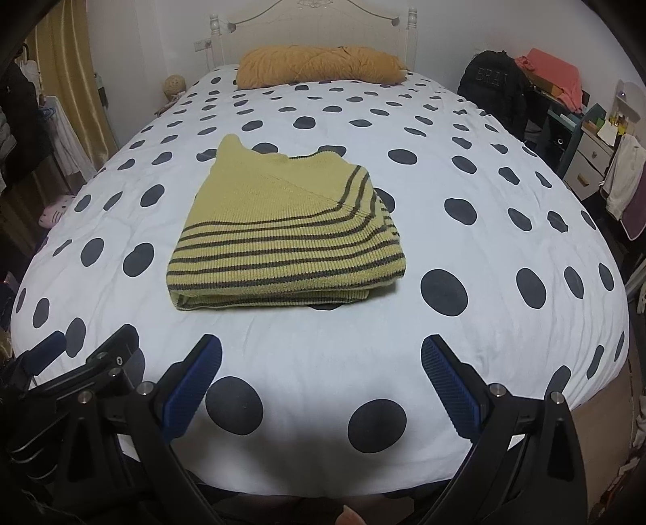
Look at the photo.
How much farther off is the point at (x=392, y=159) than the point at (x=353, y=192)? A rough figure will do. Use a full sentence.
=> The additional distance from the camera to the point at (x=392, y=159), beyond the point at (x=353, y=192), is 131 mm.
the point at (x=399, y=366) further from lens than the orange pillow at (x=318, y=65)
True or false?
=> false
How far is the point at (x=378, y=80) from where the picture was taken? A rough figure will do. Use a full sentence.
=> From where the picture was taken, the point at (x=378, y=80) is about 893 mm away.
